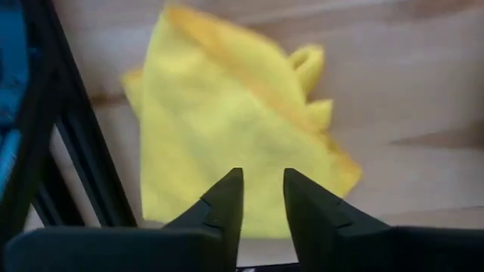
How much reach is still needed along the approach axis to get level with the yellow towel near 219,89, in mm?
71 millimetres.
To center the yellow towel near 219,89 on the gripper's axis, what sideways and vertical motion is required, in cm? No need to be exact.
Left by 3 centimetres, up by 3 centimetres.
